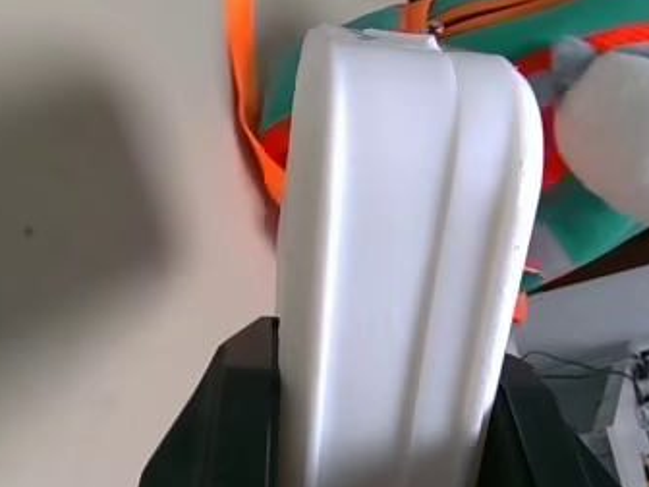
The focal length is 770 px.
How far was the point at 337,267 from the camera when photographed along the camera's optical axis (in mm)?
93

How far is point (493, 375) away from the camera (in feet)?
0.325

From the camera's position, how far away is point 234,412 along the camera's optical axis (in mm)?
96

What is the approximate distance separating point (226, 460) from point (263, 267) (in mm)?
307

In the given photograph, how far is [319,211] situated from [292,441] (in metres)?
0.032

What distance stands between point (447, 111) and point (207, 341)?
25.8 cm

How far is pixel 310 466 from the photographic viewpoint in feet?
0.329

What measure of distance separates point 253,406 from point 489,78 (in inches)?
1.96

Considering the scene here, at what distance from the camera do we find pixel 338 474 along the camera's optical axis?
10.1 cm

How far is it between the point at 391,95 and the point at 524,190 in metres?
0.019

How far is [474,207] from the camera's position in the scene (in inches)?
3.60

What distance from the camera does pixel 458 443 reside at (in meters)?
0.100

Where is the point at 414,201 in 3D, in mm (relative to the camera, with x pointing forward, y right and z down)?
(91, 10, -5)

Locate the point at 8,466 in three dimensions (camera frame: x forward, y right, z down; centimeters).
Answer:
(22.5, -9.7, 6.8)

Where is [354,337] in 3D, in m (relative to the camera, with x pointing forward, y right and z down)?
(0.095, 0.004, 0.012)

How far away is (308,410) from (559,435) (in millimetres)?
33

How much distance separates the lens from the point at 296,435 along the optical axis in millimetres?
100

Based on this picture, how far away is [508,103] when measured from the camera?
91mm
